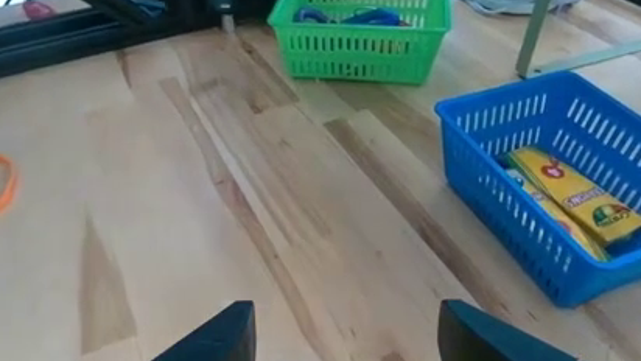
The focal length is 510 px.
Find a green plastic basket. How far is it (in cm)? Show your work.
Location: (346, 52)
Endpoints: (272, 26), (447, 31)
Size in the image = sqrt((447 - 272)^2 + (31 - 26)^2) = 175 px
Real size ≈ 14.5 cm
Distance from the camera = focal length * real size / size in the image = 510 * 14.5 / 175 = 42.3 cm
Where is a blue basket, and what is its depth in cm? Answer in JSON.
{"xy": [549, 112], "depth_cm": 36.3}
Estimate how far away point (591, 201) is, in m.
0.317
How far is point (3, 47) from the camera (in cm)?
51.1
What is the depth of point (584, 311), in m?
0.284
